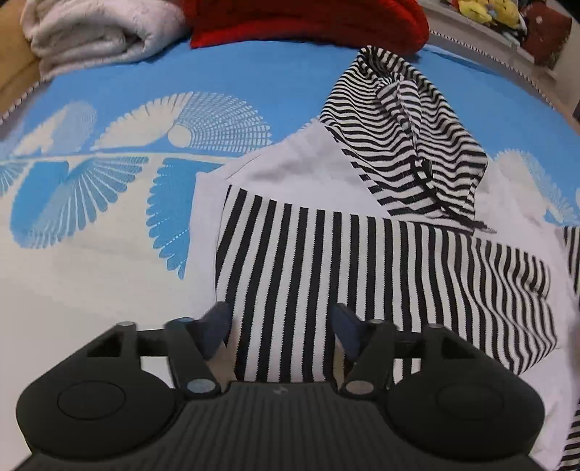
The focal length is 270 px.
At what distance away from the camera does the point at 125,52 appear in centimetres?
45.4

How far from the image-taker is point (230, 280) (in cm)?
20.4

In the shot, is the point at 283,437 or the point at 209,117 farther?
the point at 209,117

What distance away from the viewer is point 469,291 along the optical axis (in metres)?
0.207

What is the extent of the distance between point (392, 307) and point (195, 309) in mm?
158

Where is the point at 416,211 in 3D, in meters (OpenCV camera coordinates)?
(0.136, -0.032, 0.250)

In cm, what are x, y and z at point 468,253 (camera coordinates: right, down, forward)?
(18.7, 1.1, 22.5)

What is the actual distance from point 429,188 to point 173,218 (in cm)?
26.1

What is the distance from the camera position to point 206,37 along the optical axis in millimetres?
476

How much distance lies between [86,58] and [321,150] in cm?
73.1

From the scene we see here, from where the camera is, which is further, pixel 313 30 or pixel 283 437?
pixel 313 30

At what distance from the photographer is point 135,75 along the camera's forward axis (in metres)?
0.430

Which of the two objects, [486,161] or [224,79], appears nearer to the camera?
[486,161]

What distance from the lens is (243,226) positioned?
231 millimetres

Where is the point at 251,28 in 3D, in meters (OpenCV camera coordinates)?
(-0.070, -0.480, 0.463)

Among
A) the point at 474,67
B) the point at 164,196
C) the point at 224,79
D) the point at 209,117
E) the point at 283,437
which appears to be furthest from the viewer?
the point at 474,67

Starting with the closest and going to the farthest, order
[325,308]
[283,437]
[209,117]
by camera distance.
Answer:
[283,437] < [325,308] < [209,117]

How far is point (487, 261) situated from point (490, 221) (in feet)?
0.197

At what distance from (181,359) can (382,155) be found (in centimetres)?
29.1

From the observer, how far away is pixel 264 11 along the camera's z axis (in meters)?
0.425

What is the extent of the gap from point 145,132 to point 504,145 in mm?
604

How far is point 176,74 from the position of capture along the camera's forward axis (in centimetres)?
41.6

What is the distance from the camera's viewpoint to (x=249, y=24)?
0.455 m
